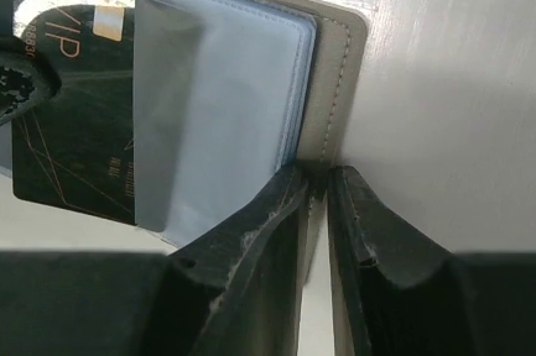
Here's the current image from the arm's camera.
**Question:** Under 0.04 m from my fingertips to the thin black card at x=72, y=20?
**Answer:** no

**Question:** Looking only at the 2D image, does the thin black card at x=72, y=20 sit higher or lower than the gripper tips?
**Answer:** higher

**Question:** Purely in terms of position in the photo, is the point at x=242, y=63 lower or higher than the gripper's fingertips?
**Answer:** higher

